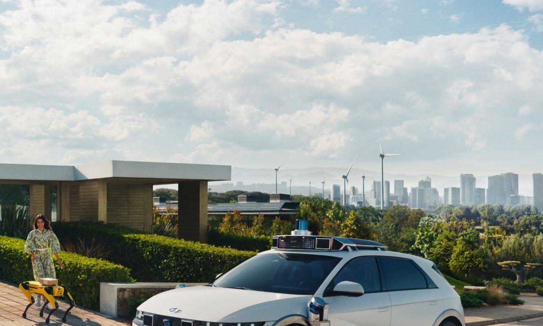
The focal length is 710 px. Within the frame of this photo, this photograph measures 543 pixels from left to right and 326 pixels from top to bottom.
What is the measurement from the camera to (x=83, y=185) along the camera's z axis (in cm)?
2572

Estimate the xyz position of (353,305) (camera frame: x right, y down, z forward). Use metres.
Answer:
(0.87, 1.53, 7.63)

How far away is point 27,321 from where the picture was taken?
11.3 meters

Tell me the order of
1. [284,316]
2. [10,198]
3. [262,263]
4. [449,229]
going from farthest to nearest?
[449,229] > [10,198] > [262,263] > [284,316]

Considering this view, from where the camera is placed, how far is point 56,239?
1225cm

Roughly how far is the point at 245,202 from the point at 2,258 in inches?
2244

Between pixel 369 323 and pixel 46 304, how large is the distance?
7.60 meters

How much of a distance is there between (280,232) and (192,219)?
5.53 metres

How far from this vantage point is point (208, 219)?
31.3m

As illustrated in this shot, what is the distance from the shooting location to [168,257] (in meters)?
16.5

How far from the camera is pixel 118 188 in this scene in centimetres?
2601

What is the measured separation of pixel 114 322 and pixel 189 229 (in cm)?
1270

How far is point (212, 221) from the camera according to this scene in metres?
31.0

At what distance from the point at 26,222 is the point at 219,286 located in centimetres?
1704

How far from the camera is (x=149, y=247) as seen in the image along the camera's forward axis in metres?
17.3

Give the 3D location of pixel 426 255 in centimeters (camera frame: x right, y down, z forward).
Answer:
(602, 362, 2800)

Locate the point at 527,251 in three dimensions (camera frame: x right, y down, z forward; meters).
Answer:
(22.82, 7.98, 64.86)

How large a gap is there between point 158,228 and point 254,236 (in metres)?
4.33

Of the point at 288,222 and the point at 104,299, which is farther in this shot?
the point at 288,222

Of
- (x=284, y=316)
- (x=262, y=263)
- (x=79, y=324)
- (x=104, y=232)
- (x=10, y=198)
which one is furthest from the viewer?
(x=10, y=198)

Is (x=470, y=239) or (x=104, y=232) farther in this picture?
(x=470, y=239)

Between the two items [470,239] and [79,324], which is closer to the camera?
[79,324]

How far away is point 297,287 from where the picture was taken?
25.1ft
